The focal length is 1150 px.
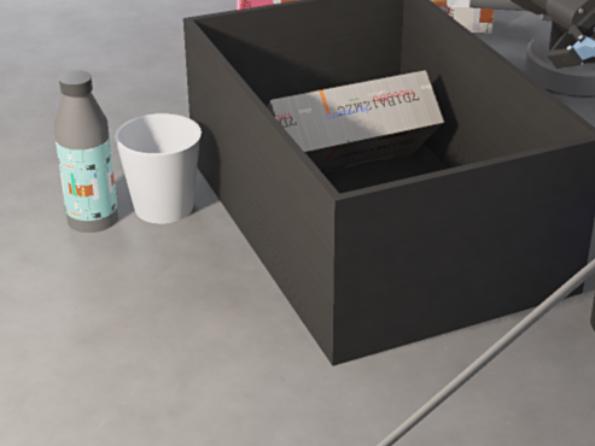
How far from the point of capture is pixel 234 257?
113.3cm

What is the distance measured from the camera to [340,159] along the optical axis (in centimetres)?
122.3

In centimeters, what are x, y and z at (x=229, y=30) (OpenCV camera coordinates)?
(-7.1, -20.2, 121.4)

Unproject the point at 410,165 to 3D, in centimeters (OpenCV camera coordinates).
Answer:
(12.6, -6.4, 127.1)

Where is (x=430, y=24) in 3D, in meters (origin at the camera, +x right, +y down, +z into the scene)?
(0.143, -0.214, 1.231)

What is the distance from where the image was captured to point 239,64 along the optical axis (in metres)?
1.239

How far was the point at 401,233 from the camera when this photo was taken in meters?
0.947

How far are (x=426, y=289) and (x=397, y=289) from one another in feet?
0.098

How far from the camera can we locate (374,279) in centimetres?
96.2

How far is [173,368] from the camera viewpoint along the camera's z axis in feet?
3.272

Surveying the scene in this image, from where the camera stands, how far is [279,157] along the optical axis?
1.004 metres

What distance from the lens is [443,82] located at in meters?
1.232

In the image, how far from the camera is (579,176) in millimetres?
996
